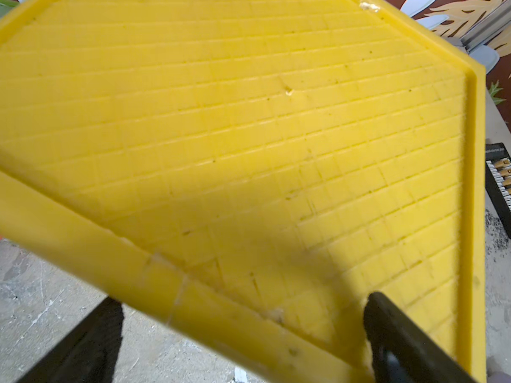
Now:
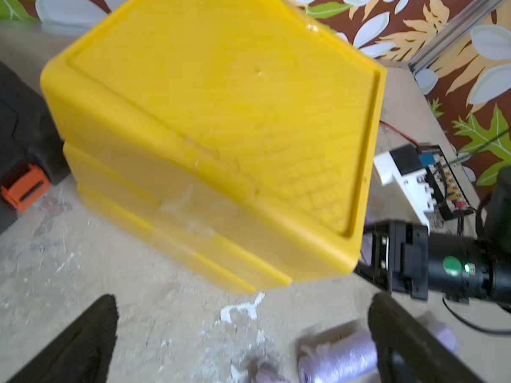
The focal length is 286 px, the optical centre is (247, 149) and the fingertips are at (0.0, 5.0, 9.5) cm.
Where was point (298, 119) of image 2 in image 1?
[356, 173]
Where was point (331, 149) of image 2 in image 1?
[414, 223]
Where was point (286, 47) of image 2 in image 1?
[330, 42]
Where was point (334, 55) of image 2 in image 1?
[406, 48]
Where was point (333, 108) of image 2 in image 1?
[411, 142]
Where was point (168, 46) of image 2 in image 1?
[129, 53]
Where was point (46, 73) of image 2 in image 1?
out of view
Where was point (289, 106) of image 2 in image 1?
[340, 148]
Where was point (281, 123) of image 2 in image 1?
[329, 183]
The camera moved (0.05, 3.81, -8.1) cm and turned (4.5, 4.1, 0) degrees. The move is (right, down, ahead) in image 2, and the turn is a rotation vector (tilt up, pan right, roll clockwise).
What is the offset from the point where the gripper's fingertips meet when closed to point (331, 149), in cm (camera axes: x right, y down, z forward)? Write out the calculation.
In image 1: (414, 223)
Lens distortion: small
Without the rotation = (414, 223) rotated by (-4.5, -4.1, 0) degrees = (391, 244)
Disparity in y = 244 − 149 = 95 px
Pixels from centre = 244 − 149 = 95 px
Depth = (focal length × move down − pixels from centre × move ahead) ÷ disparity = (286 × 3.81 − 95 × (-8.1)) ÷ 95 = (1089.66 − (-769.5)) ÷ 95 = 1859.16 ÷ 95 = 19.6 cm
Right of the camera = (x − centre x) × depth ÷ focal length = (331 − 247) × 19.6 ÷ 286 = 5.8 cm
Down from the camera = (y − centre y) × depth ÷ focal length = (149 − 149) × 19.6 ÷ 286 = 0.0 cm
From the fingertips = (right, down, depth) − fingertips = (5.8, 0.0, 19.6) − (0.0, 5.0, 9.5) = (5.8, -5.0, 10.1) cm
Would the fingertips close on that exact spot? no
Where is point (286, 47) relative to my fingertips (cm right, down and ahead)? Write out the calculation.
In image 1: (330, 42)
Lens distortion: small, but non-square pixels can throw off triangulation
Estimated depth ≈ 23.2 cm
Right of the camera ≈ 3.1 cm
Down from the camera ≈ -7.7 cm
From the fingertips = (right, down, depth) − fingertips = (3.1, -7.7, 23.2) − (0.0, 5.0, 9.5) = (3.1, -12.7, 13.7) cm
Would the fingertips close on that exact spot? no
